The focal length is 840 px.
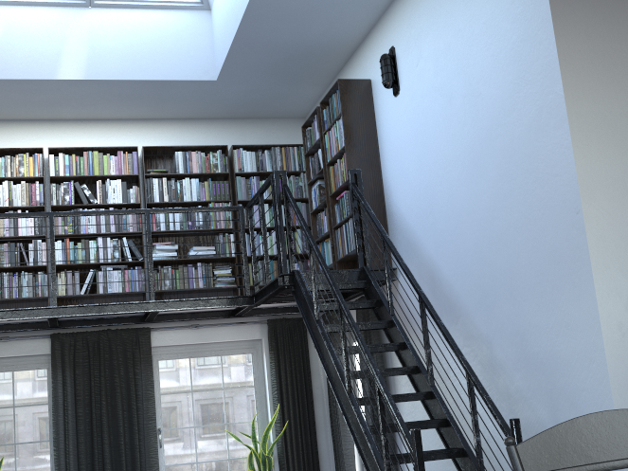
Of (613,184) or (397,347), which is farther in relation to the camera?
(397,347)

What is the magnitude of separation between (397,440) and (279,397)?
1.71m

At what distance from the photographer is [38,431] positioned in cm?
779

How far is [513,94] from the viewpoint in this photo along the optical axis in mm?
4904

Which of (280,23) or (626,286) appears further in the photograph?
(280,23)

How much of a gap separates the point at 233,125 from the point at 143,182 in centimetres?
120

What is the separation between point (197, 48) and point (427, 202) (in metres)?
2.94

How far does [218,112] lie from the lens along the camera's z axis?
859 centimetres

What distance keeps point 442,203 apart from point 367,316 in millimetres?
1565

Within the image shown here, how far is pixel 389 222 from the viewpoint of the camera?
6820mm

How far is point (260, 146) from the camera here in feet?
28.2

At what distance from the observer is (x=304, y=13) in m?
6.63

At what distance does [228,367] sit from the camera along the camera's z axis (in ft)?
27.6

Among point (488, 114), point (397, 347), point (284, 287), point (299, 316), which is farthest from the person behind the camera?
point (299, 316)

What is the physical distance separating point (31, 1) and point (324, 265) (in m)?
3.85

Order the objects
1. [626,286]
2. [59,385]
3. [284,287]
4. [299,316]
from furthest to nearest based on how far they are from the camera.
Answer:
1. [299,316]
2. [59,385]
3. [284,287]
4. [626,286]

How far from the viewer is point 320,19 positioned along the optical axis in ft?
22.2

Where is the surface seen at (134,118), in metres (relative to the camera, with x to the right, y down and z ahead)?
(-1.83, -1.19, 8.53)

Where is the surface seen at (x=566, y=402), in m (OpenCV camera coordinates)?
(1.34, 0.88, 4.50)

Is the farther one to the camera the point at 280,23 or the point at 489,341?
the point at 280,23

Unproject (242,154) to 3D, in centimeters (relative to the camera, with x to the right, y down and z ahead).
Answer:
(-72, -82, 850)

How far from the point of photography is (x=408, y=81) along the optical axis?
635 centimetres

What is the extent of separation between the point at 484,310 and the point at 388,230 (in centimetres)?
166
